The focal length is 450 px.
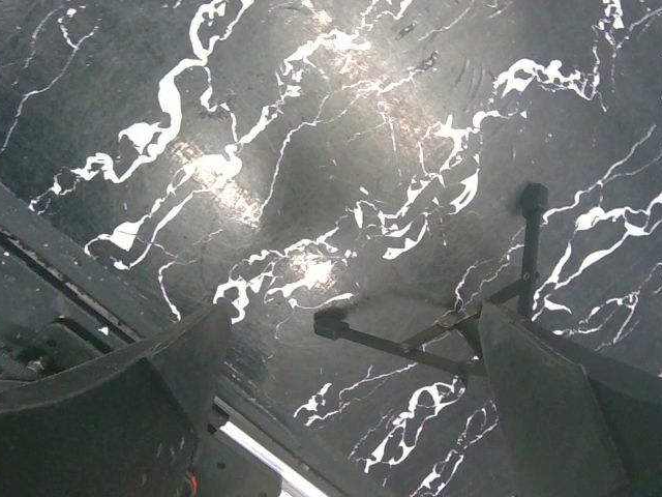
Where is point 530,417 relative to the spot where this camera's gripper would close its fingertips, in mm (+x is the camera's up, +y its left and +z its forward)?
(-19, -39, -48)

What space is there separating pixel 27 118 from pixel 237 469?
26.6 centimetres

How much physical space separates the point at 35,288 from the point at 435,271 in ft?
0.843

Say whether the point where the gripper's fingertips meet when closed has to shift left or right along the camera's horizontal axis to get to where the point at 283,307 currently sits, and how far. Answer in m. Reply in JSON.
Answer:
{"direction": "left", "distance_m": 0.038}

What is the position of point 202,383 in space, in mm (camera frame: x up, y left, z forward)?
(-37, 35, 124)

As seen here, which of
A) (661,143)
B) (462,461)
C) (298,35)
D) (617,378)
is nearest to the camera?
(617,378)

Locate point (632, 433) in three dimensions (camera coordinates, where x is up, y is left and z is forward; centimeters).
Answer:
(-2.7, -4.4, 6.2)

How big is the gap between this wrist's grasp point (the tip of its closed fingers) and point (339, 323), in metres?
0.158

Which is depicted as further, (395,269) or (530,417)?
(395,269)

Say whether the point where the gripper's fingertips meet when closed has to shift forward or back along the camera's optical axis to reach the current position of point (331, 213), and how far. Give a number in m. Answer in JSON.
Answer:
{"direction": "forward", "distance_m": 0.135}

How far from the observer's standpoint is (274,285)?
0.296m

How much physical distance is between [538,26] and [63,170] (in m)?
0.292

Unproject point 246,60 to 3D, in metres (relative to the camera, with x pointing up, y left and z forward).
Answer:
(0.106, 0.047, 0.258)

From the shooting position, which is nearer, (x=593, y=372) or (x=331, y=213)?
(x=593, y=372)

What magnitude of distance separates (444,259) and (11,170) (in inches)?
10.50

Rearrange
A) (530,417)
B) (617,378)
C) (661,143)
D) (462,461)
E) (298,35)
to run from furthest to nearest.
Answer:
(462,461), (661,143), (298,35), (530,417), (617,378)

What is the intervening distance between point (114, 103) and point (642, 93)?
0.320 m

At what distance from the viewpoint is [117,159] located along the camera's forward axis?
0.271m

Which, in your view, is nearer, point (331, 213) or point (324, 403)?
point (331, 213)

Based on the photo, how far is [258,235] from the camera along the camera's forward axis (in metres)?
0.286

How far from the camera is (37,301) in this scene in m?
0.296

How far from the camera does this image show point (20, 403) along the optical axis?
7.0 centimetres

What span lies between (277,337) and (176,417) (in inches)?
7.89

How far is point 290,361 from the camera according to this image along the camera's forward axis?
12.25 inches

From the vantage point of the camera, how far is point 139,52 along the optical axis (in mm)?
255

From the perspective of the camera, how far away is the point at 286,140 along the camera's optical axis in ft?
0.888

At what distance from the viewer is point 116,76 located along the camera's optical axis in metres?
0.258
